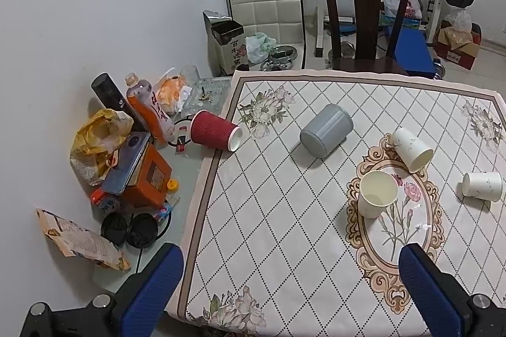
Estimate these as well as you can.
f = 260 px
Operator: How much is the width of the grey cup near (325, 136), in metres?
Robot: Best guess: 0.082 metres.
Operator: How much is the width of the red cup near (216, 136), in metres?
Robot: Best guess: 0.076 metres.
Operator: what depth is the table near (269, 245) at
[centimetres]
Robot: 50.8 centimetres, roughly.
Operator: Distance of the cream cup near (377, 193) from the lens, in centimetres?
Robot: The camera is 48.1 centimetres from the cream cup near (377, 193).
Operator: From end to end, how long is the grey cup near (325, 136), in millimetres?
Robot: 124 millimetres.
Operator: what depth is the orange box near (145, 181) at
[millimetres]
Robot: It's about 508 millimetres away.
